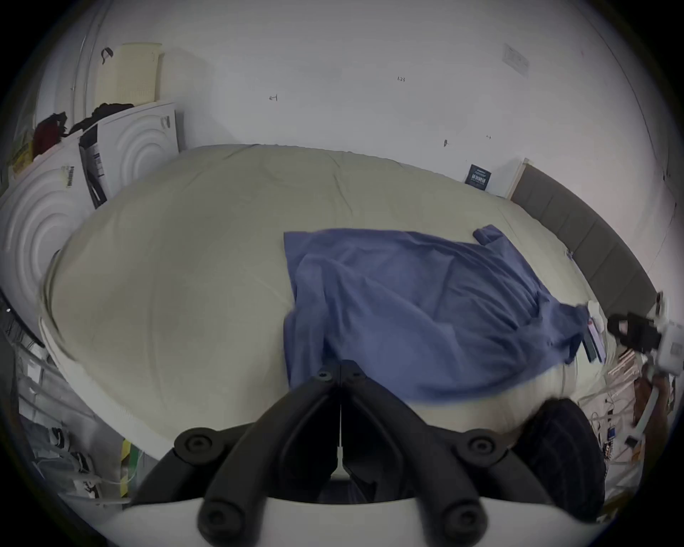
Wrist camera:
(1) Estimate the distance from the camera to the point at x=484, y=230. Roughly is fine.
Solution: About 0.45 m
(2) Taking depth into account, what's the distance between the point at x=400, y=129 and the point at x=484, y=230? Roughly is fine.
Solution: About 0.78 m
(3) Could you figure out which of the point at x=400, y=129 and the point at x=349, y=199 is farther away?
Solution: The point at x=400, y=129
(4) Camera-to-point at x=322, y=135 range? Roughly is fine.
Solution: About 0.91 m
